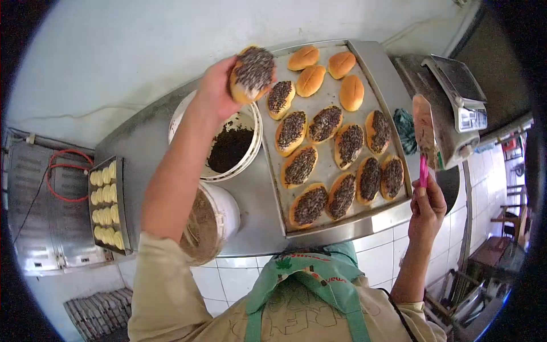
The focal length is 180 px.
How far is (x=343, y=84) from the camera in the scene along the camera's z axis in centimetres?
46.5

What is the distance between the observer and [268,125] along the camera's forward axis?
521 millimetres

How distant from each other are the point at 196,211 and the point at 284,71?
556 mm

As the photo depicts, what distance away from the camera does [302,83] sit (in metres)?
0.484

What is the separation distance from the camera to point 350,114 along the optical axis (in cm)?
48.1

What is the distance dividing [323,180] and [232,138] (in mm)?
297

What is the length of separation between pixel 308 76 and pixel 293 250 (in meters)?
0.517

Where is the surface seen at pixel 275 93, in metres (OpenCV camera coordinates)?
(0.018, -0.218, 0.486)

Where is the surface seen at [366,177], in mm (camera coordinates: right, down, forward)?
(256, 25, 412)

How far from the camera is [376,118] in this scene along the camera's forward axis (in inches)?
16.64

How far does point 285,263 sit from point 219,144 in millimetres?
389

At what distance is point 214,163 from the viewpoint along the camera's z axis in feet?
1.717

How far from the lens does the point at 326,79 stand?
0.503m

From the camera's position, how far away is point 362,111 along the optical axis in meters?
0.477

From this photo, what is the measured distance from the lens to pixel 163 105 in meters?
0.636

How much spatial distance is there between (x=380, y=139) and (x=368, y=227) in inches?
10.18

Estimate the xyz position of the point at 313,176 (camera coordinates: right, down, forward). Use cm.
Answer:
(12.2, 2.5, 47.6)

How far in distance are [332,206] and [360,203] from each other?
0.288 feet
